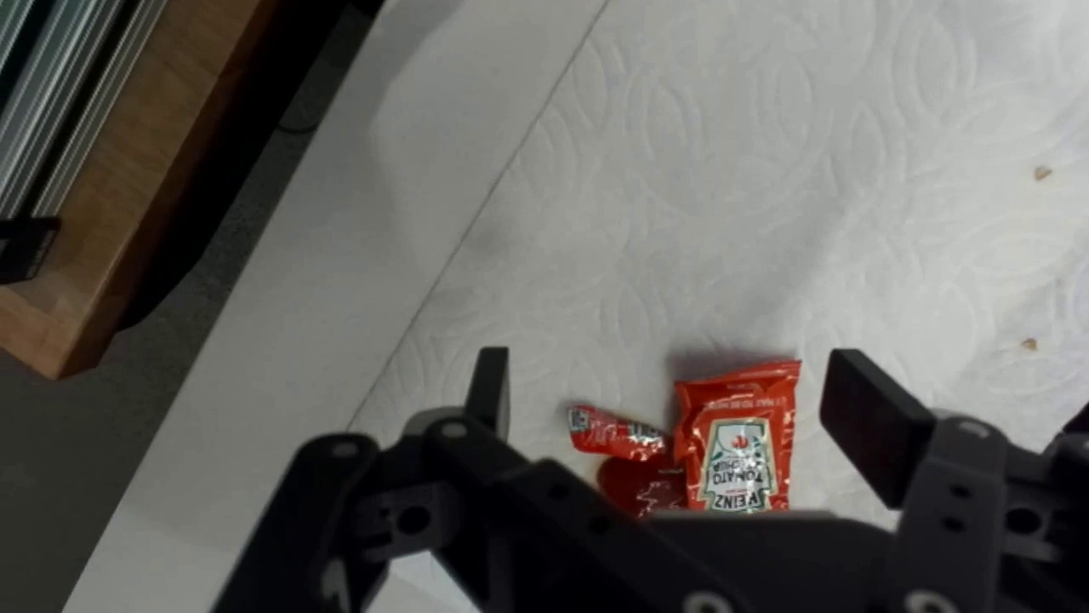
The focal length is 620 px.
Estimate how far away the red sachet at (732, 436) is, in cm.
19.6
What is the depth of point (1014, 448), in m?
0.12
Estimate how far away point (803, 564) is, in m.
0.09
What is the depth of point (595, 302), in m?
0.19
